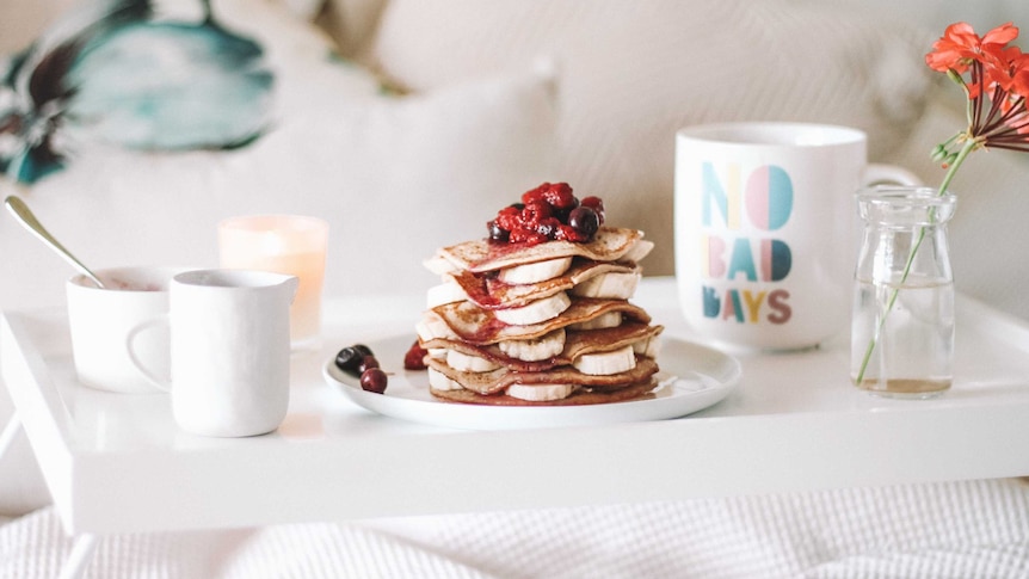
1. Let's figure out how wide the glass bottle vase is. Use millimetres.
I'd put it at 47 millimetres.
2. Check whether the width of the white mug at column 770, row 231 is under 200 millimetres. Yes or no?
Yes.
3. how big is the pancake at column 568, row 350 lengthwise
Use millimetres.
Somewhere around 108 millimetres.
